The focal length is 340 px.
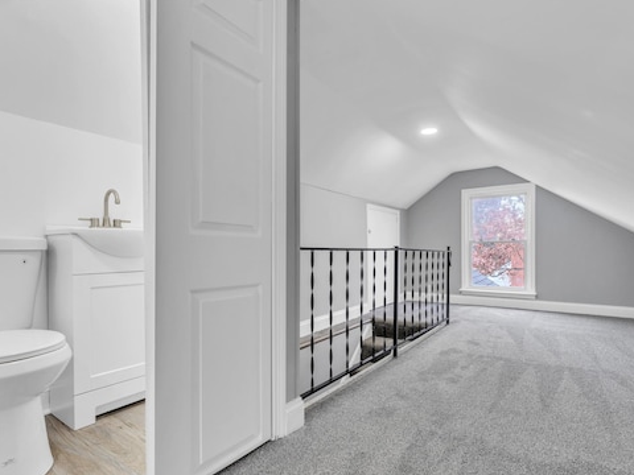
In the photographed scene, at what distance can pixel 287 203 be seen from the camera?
1.63 metres

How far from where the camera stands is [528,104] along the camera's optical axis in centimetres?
182

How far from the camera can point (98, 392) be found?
1825mm

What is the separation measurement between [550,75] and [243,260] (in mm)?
1510

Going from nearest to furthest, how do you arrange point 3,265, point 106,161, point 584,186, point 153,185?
1. point 153,185
2. point 3,265
3. point 106,161
4. point 584,186

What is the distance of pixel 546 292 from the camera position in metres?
4.41

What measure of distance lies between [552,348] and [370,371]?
5.56 ft

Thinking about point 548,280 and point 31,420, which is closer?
point 31,420

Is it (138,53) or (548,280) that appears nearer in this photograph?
(138,53)

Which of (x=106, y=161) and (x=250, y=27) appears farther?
(x=106, y=161)

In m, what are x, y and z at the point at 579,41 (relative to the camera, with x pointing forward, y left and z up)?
(1.04, -0.86, 0.64)

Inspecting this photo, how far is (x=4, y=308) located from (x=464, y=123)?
3.60m

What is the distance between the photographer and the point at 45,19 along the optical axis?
5.67ft

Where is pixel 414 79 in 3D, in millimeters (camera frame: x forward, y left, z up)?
(2438, -716, 1141)

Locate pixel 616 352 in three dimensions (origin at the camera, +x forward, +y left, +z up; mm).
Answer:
(2507, -2478, -956)

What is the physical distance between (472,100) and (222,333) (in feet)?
7.17

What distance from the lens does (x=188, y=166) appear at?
49.0 inches

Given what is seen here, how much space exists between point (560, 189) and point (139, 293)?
4407mm

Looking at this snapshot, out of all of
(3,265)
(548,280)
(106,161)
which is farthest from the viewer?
(548,280)

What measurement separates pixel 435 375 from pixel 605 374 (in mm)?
1176

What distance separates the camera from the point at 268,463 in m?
1.33

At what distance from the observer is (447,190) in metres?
5.30

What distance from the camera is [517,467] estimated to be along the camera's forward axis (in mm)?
1203
